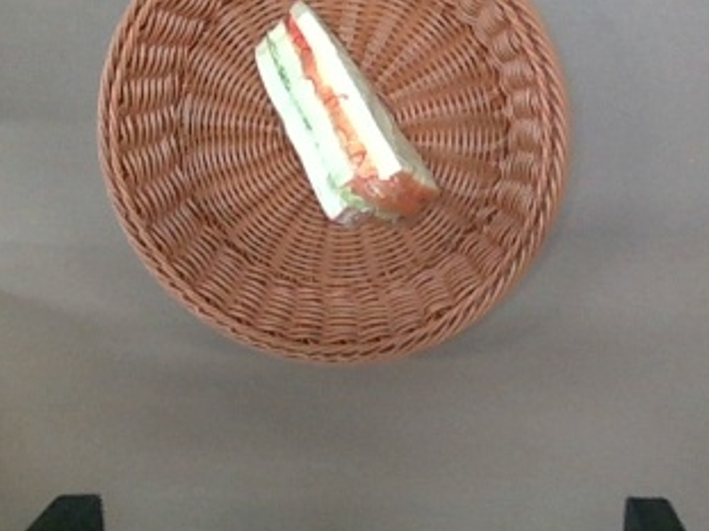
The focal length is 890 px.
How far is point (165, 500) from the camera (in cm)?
66.7
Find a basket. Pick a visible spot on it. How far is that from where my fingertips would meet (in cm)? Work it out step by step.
Where the fingertips would meet: pixel (371, 511), depth ≈ 16.3 cm
Basket: pixel (192, 263), depth ≈ 58.6 cm
Forward = object depth − fingertip depth = 58.6 − 16.3 = 42.3 cm
Right of the fingertips ≈ -15.0 cm
Down from the fingertips ≈ -2.9 cm
Total distance = √(forward² + right² + down²) = √(42.3² + (-15.0)² + (-2.9)²) = 45.0 cm
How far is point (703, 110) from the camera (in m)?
0.592
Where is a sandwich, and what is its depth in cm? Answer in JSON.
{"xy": [340, 119], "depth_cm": 49.9}
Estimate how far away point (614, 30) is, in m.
0.582
